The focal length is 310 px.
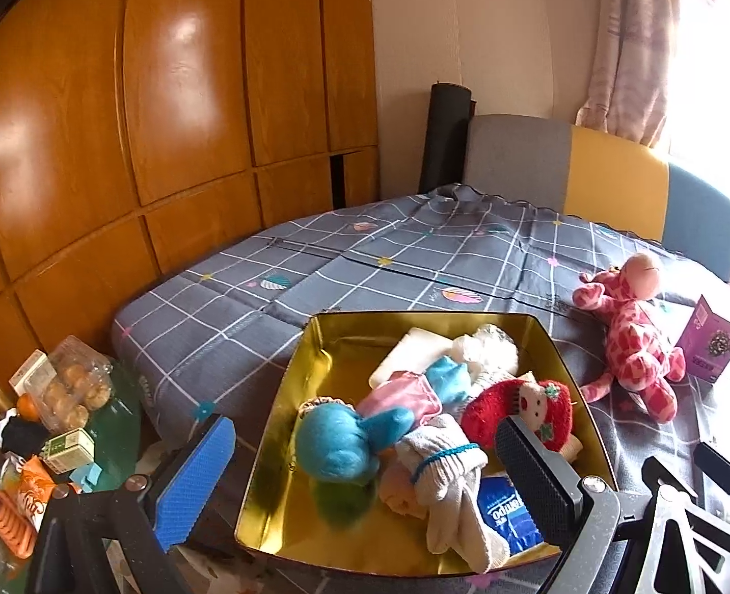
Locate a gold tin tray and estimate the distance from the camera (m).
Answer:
[285,427], 0.263 m

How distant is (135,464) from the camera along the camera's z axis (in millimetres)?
242

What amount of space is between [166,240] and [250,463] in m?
0.667

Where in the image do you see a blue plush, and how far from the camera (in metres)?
[336, 442], 0.190 metres

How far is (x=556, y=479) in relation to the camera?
2.45 inches

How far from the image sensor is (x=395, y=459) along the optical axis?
0.218 meters

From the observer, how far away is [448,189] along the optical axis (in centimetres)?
104.4

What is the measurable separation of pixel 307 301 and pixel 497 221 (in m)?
0.559

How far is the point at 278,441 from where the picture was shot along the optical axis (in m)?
0.241

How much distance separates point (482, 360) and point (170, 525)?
29.1 cm

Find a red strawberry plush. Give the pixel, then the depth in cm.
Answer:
(519, 406), 20.9 cm

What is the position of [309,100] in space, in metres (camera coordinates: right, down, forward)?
(-0.195, -0.714, 0.958)

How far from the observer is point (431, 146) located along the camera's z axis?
1123 millimetres

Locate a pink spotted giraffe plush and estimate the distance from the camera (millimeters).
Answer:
(631, 345), 255 millimeters

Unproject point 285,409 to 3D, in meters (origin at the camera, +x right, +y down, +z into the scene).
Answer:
(-0.073, 0.101, 0.265)

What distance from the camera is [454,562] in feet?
0.527

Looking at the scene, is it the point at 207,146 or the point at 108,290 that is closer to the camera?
the point at 108,290

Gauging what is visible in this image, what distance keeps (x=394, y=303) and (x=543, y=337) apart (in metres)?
0.228

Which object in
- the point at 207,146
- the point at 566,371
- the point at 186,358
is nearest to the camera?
the point at 566,371

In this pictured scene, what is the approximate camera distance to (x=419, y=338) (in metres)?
0.350

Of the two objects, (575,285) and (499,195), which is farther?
(499,195)
